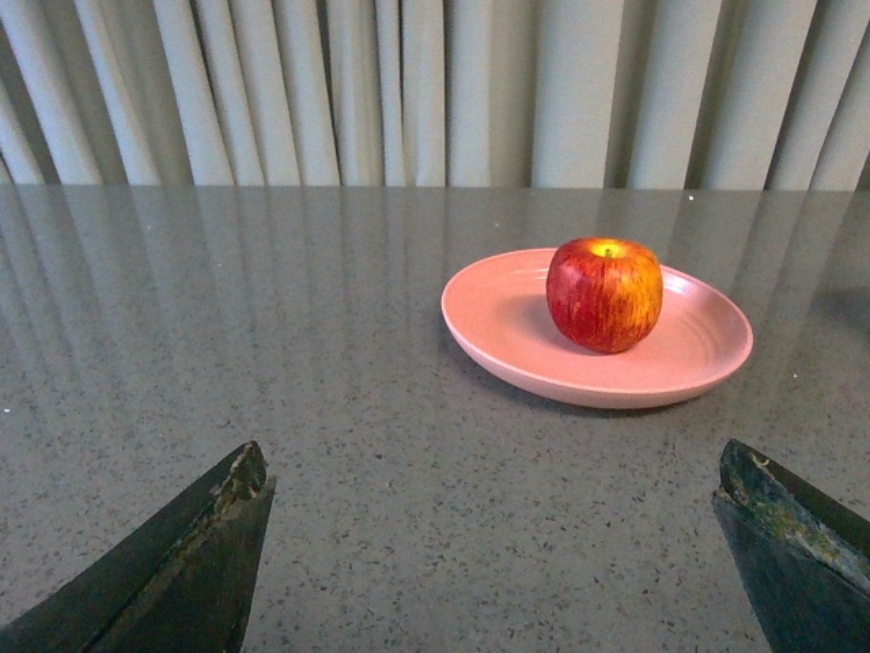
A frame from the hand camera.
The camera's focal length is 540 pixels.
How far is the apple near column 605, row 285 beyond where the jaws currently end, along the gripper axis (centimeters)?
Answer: Approx. 20.5 centimeters.
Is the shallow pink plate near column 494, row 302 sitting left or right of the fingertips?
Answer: Right.
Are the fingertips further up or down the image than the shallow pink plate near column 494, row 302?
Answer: Down.
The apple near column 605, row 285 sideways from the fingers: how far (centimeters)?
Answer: 8.9 centimeters to the right.
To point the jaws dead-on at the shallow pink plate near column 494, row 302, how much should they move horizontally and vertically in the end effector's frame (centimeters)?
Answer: 3.5 centimeters to the right; 10.9 centimeters down.
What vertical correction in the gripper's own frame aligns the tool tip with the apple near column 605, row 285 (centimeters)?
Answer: 6.1 centimeters down.
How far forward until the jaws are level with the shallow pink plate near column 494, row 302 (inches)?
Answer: Approx. 11.0 inches.
